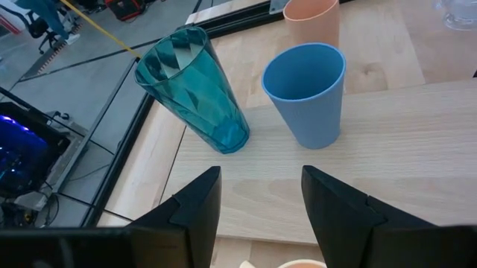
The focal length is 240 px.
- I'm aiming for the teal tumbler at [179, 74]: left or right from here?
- left
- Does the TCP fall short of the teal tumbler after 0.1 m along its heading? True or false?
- true
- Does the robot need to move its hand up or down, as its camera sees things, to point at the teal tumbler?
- up
